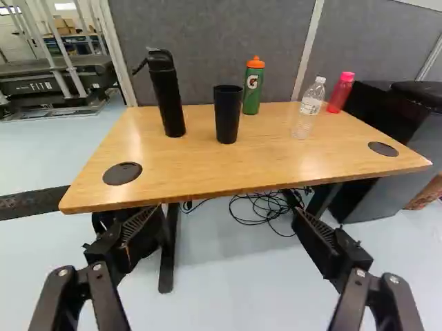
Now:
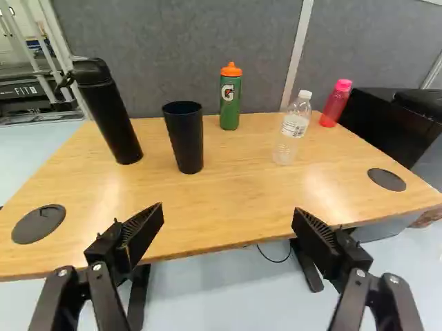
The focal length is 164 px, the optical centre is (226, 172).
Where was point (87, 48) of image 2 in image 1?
[134, 44]
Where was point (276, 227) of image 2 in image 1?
[299, 176]
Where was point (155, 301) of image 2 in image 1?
[182, 267]
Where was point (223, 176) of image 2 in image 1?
[253, 146]
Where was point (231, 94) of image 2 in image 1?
[255, 82]
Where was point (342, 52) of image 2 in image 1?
[345, 49]
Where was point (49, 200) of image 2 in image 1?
[123, 159]
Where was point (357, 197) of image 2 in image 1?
[359, 160]
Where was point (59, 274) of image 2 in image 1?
on the gripper
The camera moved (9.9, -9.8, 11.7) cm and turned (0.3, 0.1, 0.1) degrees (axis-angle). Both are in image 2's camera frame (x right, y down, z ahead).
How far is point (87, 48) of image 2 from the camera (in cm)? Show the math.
In image 1: (134, 44)
Lens distortion: too large to triangulate
Depth by eye ≈ 55.1 cm
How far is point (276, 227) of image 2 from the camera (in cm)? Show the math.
In image 1: (299, 176)
Lens distortion: small
With the camera's turn undone = (299, 176) rotated by (-0.3, -0.1, -0.1) degrees = (299, 177)
Disparity in y = 177 - 227 = -50 px
Pixels from centre = 177 - 172 = 5 px
Depth = (focal length * move down - pixels from centre * move ahead) / disparity = (164 * (-9.8) - 5 * 11.7) / (-50) = (-1607.2 - 58.5) / (-50) = -1665.7 / (-50) = 33.3 cm
